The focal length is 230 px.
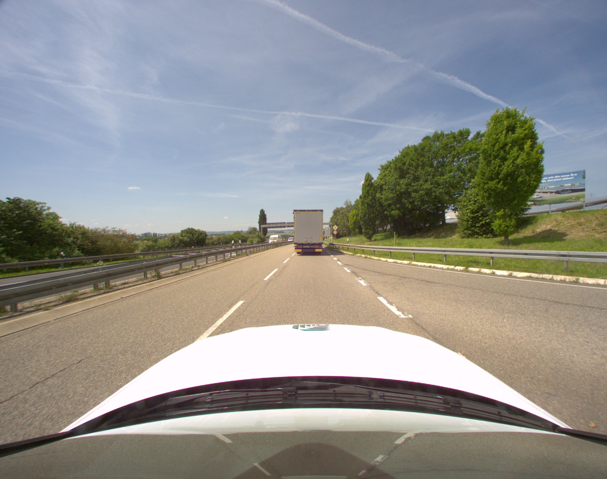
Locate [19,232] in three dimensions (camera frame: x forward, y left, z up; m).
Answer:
(16.90, 21.48, 0.40)

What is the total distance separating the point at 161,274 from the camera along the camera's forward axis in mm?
8826

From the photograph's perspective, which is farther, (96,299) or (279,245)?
(279,245)

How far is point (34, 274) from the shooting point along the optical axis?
14645mm

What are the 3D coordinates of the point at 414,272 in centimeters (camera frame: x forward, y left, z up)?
(960, -451, -143)

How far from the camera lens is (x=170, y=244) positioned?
5035cm

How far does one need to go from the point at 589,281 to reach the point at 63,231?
33209 mm

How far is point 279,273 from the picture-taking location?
10.0m

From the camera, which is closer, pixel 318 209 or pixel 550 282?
pixel 550 282

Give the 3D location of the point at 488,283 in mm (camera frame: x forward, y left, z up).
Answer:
(7128, -5668, -1391)

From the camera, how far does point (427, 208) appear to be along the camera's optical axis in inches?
958

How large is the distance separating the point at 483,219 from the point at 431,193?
6065 mm

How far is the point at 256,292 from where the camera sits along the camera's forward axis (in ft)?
22.0

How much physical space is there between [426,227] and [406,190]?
6600mm

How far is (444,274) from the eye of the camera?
8.92 metres

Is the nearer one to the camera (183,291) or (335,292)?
(335,292)

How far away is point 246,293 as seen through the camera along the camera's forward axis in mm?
6333

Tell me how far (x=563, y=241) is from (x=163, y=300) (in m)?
19.1

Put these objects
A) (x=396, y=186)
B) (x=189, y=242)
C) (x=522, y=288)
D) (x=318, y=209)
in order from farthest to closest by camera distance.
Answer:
(x=189, y=242), (x=396, y=186), (x=318, y=209), (x=522, y=288)

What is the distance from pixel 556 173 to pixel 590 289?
25.2 metres

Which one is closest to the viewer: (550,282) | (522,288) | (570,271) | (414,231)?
(522,288)

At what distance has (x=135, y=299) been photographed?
600cm

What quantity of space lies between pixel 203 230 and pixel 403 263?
57.1 metres
